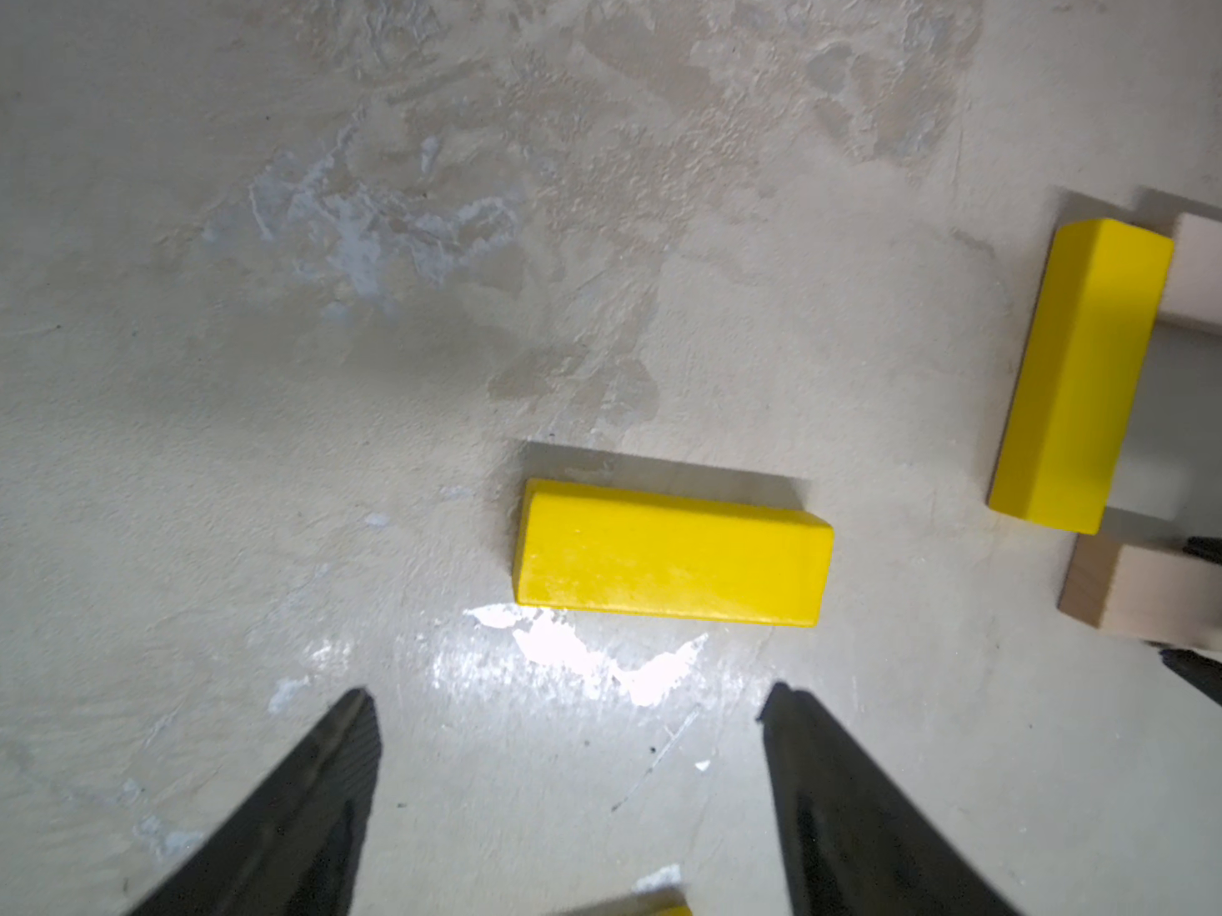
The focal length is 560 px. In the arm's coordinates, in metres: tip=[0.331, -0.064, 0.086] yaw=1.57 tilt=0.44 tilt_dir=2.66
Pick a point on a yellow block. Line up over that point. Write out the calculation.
Yellow block: at (613, 549)
Where the gripper would land: (545, 585)
Error right in the picture ≈ 0.019 m
Error up in the picture ≈ 0.008 m
Picture right, in the arm's axes = (cos(yaw), sin(yaw)) = (cos(1.57), sin(1.57)) = (0.001, 1.000)
Picture up, in the arm's axes = (-sin(yaw), cos(yaw)) = (-1.000, 0.001)
Move = error right × picture right + error up × picture up = 0.019 × (0.001, 1.000) + 0.008 × (-1.000, 0.001) = (-0.008, 0.019) m
New position = tip + move = (0.331, -0.064) + (-0.008, 0.019) = (0.323, -0.045) m
Length of the move = √((-0.008)² + 0.019²) = 0.021 m
Lined up before moving (within 0.02 m)? 0.021 ≥ 0.02, so no
